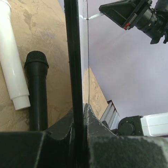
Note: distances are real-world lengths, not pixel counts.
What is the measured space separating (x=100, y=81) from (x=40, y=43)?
39.0cm

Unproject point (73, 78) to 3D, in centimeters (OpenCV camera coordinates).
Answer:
(-0.6, -0.3, 8.1)

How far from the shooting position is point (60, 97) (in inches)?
14.36

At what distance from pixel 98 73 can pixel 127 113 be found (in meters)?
0.254

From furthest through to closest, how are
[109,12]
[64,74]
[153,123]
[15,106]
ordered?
[64,74], [109,12], [153,123], [15,106]

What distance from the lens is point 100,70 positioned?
0.686 meters

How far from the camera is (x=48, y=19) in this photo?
481 millimetres

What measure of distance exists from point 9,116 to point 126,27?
14.15 inches

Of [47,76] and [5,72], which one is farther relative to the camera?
[47,76]

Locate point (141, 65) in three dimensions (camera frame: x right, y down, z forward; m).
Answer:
(0.264, -0.084, 0.609)

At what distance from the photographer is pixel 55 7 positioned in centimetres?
58.8

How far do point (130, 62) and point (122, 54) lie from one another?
0.185ft

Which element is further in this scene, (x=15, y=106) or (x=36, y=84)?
(x=36, y=84)

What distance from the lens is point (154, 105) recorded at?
63.1 centimetres

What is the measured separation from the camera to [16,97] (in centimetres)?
23.2

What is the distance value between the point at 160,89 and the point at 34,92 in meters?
0.559

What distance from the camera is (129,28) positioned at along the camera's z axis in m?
0.382

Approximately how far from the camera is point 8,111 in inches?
9.16

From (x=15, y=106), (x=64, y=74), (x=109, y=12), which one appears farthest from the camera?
(x=64, y=74)

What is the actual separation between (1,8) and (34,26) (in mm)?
147

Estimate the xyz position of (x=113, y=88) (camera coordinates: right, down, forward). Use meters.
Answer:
(0.150, 0.026, 0.687)

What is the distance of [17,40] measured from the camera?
0.314 m

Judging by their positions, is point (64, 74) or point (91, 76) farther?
point (91, 76)
